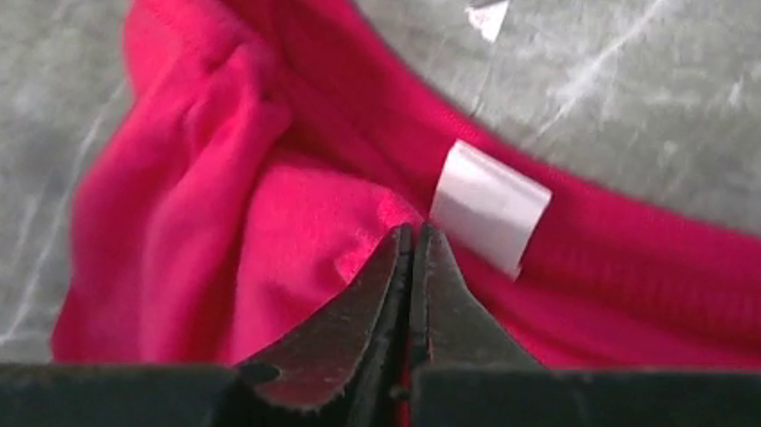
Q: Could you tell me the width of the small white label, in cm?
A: Just about 2.4 centimeters.
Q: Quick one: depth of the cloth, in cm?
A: The depth is 16.9 centimeters.
